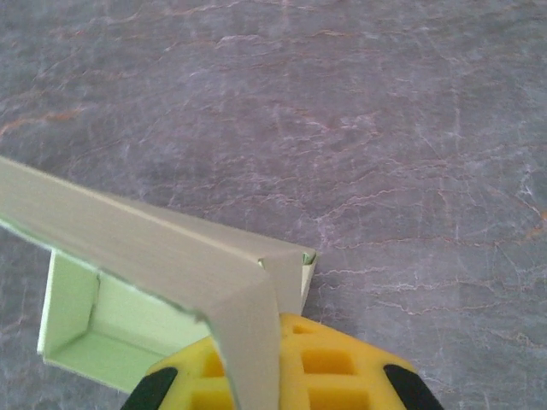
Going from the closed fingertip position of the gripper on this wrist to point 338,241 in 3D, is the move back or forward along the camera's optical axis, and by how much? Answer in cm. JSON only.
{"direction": "forward", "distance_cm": 14.3}

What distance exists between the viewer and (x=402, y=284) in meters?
0.224

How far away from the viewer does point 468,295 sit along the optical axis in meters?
0.218

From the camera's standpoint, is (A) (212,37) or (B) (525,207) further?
(A) (212,37)

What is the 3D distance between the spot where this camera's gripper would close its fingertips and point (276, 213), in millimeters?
157

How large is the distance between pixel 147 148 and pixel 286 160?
11.6 cm

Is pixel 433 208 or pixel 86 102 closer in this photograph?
pixel 433 208

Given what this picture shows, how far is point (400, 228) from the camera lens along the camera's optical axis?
0.234 m

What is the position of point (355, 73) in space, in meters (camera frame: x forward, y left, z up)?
(0.270, -0.064, 0.105)

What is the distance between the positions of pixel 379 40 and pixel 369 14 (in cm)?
2.8

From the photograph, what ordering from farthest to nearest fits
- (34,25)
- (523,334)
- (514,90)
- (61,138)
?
(34,25), (61,138), (514,90), (523,334)

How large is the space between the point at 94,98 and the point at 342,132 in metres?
0.219

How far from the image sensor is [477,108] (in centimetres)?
25.0

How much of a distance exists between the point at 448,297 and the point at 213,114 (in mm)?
221

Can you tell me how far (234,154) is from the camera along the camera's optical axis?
26.4 cm

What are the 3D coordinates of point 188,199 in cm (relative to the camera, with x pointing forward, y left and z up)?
(25.9, 6.8, 0.2)

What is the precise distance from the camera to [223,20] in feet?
0.983

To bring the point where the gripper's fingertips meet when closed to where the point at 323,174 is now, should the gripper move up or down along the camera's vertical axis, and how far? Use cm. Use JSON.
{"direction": "up", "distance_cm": 5.6}

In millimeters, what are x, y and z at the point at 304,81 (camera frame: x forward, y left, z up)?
(273, -23, 99)

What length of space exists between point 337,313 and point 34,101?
320 mm

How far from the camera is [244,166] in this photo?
260mm

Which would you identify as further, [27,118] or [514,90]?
[27,118]

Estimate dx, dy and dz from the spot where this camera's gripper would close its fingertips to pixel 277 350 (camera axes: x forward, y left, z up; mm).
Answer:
(-24, 0, 4)

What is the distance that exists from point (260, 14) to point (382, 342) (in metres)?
0.284

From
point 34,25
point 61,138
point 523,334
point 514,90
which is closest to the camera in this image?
point 523,334

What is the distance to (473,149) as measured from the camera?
24.2 cm

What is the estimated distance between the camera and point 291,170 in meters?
0.255
